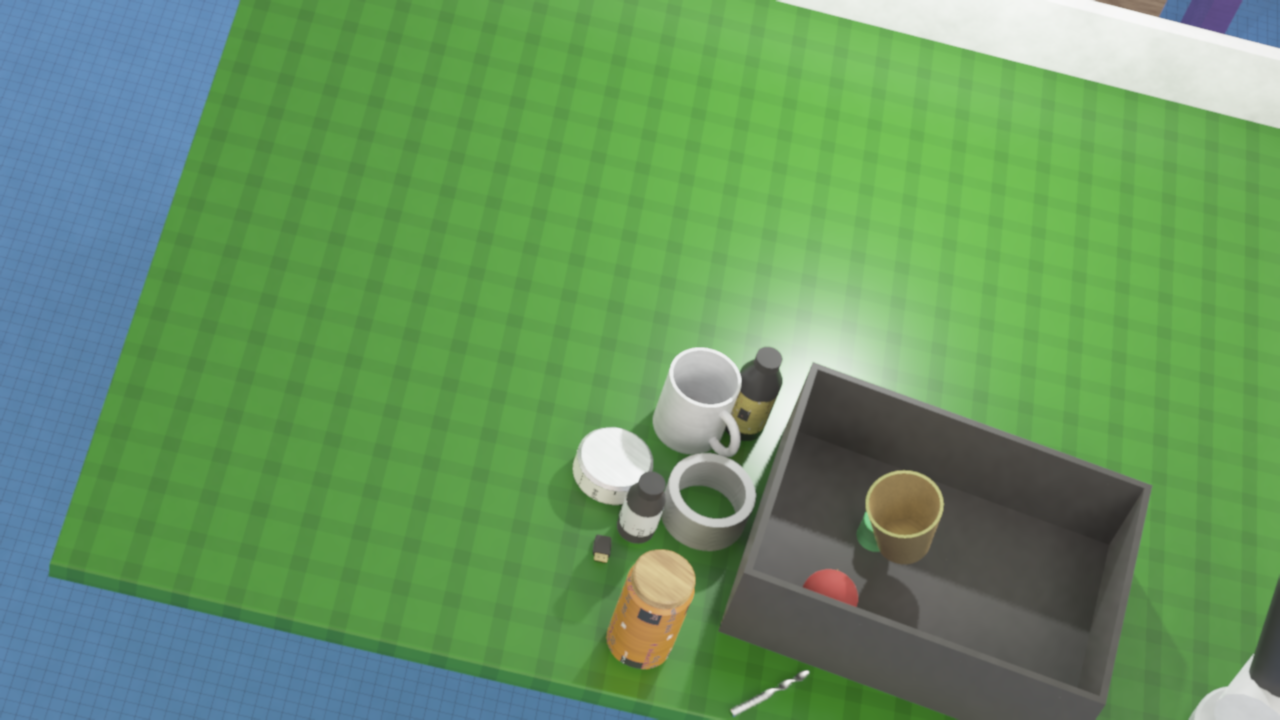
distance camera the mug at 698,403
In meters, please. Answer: 3.02
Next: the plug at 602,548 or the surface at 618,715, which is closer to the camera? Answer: plug at 602,548
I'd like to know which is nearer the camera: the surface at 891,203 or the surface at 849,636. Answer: surface at 849,636
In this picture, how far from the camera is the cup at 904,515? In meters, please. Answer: 3.03
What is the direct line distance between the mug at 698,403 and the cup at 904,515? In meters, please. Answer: 0.26
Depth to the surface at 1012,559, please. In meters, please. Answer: 3.09
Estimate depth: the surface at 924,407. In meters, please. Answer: 3.04
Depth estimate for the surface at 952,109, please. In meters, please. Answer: 3.50
